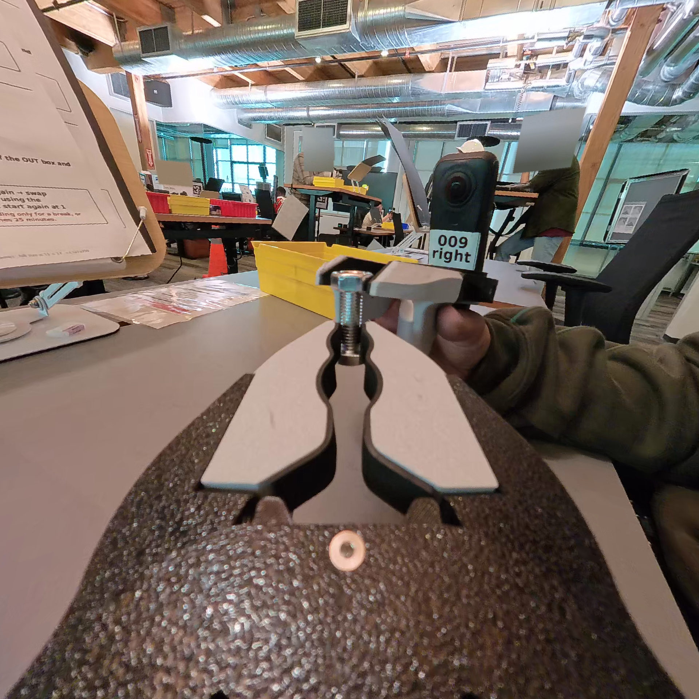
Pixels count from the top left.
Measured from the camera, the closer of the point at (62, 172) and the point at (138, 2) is the point at (62, 172).
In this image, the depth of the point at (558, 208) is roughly 2.51 metres.
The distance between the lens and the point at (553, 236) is 2.59 metres.
